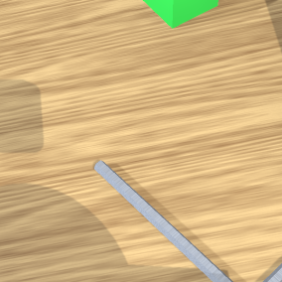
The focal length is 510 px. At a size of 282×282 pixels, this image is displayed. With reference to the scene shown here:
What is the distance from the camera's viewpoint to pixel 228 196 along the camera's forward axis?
200 millimetres

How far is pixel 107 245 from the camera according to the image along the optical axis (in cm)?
18.9

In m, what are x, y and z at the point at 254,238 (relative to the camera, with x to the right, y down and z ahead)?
(0.040, 0.035, 0.189)

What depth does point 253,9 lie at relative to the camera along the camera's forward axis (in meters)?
0.259

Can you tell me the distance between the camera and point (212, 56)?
9.51 inches

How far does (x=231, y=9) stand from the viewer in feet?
0.851

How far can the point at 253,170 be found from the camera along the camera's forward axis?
0.206 m

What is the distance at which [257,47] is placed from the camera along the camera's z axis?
24.4 centimetres

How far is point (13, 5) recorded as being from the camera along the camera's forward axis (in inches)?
10.59

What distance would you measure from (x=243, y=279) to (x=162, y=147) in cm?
6.2

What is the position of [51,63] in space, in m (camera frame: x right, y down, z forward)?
(-0.043, -0.038, 0.243)
